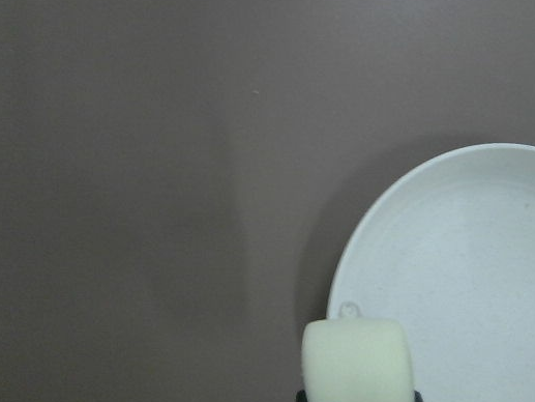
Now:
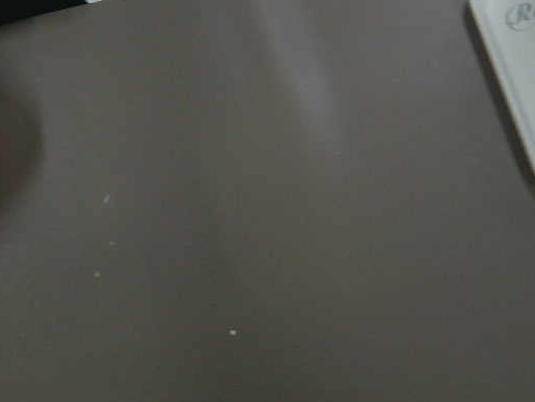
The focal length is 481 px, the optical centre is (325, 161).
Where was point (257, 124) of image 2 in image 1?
out of view
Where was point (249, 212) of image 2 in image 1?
out of view
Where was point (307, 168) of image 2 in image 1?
out of view
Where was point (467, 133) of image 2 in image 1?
out of view
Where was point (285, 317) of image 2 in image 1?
out of view
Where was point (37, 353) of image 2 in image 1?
out of view
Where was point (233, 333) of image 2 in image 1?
out of view
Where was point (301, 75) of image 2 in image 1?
out of view
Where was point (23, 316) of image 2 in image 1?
out of view
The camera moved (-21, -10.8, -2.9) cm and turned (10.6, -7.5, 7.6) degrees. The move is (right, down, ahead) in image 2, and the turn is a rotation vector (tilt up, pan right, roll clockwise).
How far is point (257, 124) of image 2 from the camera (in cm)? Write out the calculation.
Match in image 1: out of view, so can't triangulate
Depth by eye ~ 40.0 cm
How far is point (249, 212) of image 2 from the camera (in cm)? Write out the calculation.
Match in image 1: out of view, so can't triangulate
Depth by eye ~ 37.3 cm
